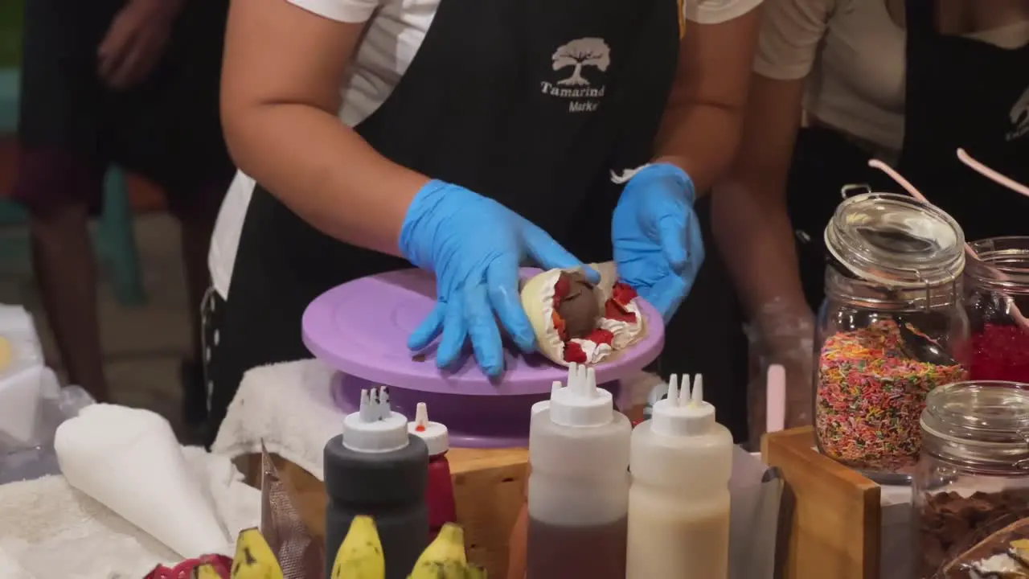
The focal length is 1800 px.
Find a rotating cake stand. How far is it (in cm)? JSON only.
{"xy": [411, 377], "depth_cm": 139.3}
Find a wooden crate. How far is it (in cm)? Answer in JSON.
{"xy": [473, 495], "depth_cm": 130.1}
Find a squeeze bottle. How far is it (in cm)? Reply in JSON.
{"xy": [579, 483], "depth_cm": 118.5}
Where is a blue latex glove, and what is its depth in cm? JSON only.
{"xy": [474, 271], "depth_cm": 147.7}
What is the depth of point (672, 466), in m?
1.17
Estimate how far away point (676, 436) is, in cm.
117.0
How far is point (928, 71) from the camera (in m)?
1.96
